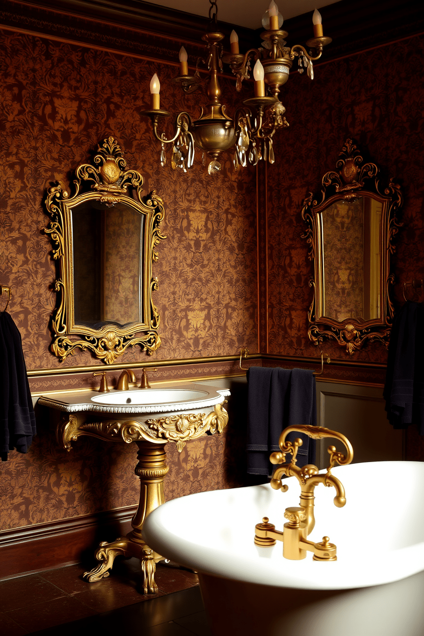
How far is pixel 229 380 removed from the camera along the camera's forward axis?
152 inches

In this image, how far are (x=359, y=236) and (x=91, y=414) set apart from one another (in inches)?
65.5

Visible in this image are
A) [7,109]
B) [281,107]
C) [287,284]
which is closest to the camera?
[281,107]

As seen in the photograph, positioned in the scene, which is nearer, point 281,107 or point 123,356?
point 281,107

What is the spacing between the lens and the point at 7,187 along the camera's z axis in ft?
10.00

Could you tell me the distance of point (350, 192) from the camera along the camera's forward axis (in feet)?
11.3

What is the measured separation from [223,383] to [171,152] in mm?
1363

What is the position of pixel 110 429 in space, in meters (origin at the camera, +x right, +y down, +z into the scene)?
(-0.45, 0.49, 2.85)

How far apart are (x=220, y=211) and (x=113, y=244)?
30.0 inches

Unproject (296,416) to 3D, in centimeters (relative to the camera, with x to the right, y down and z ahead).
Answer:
(46, 54, 352)

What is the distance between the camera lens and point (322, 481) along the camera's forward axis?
1.81 meters

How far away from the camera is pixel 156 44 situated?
11.4 ft

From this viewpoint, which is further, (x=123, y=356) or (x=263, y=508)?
(x=123, y=356)

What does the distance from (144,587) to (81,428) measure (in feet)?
2.51

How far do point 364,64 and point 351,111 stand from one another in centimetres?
24

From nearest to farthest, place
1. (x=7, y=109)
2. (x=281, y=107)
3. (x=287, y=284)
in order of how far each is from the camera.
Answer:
1. (x=281, y=107)
2. (x=7, y=109)
3. (x=287, y=284)

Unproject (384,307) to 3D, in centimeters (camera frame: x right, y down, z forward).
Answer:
(88, -5, 331)

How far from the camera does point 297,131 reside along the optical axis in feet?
12.4

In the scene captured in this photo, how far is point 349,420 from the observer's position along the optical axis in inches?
138

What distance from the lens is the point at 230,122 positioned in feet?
6.50

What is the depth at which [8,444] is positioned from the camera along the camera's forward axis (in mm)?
2771

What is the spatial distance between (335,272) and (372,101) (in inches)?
35.8

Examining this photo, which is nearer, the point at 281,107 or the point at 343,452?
the point at 281,107
